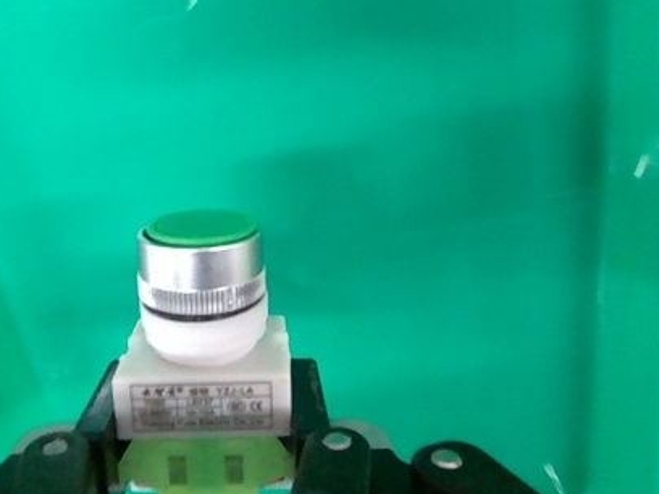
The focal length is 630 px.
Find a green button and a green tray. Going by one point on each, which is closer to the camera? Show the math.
Green button: pixel (207, 226), depth: about 14.1 cm
Green tray: pixel (427, 29), depth: about 19.2 cm
Depths: 14.1 < 19.2
Closer: green button
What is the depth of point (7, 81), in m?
0.20
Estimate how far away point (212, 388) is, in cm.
12.8
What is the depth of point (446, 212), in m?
0.22
